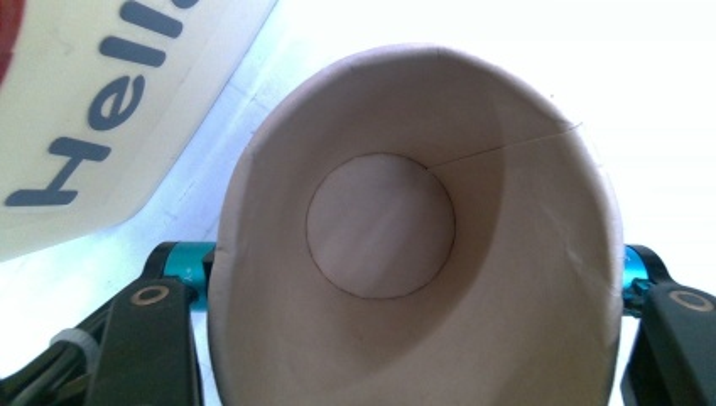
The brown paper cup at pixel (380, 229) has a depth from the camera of 4.7 in.
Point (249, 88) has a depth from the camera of 5.2 in.
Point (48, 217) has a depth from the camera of 3.4 in.
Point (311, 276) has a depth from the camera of 4.2 in.
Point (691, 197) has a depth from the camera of 5.4 in.
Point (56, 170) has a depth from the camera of 3.1 in.
